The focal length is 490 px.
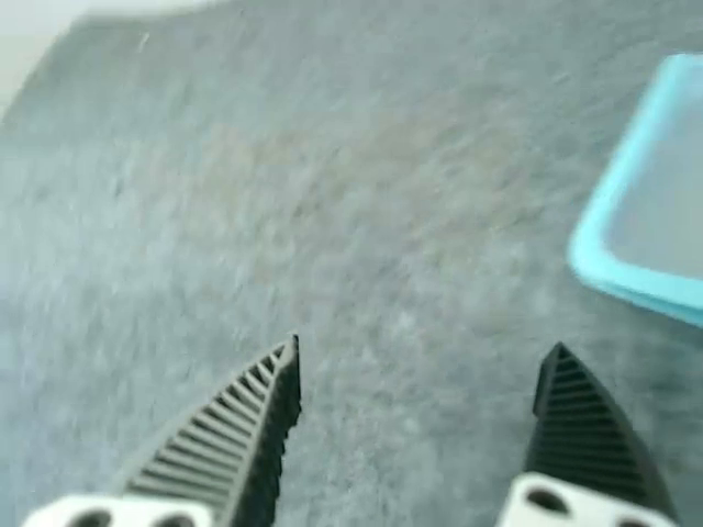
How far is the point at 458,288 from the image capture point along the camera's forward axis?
20.3 centimetres

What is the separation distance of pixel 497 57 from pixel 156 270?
20.4cm

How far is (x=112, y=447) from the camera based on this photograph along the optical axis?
21.6cm

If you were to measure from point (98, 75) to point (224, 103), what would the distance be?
0.12 m

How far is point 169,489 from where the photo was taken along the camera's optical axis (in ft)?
0.26

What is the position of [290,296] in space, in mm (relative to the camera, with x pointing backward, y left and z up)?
(-224, 27, -14)

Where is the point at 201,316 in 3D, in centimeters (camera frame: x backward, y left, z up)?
(-23.3, 7.0, -2.3)

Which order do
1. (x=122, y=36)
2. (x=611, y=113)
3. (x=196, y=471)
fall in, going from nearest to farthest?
(x=196, y=471)
(x=611, y=113)
(x=122, y=36)

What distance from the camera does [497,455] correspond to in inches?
6.80

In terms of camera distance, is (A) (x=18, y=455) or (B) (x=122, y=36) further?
(B) (x=122, y=36)

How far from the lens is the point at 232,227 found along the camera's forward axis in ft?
0.82

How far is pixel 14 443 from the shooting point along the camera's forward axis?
0.23 metres

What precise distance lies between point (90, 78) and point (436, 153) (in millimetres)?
265

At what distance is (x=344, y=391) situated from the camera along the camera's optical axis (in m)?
0.20

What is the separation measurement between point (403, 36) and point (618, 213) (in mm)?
156

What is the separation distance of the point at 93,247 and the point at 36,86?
0.601 feet

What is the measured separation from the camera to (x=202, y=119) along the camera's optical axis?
295 millimetres

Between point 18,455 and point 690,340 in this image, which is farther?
point 18,455

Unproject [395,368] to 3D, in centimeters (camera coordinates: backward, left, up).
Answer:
(-19.5, -1.8, -4.0)

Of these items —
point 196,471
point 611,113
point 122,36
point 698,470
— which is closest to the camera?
point 196,471

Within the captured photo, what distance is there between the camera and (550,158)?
0.22 meters

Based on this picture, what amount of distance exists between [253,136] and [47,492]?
0.646ft

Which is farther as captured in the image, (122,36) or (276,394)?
(122,36)
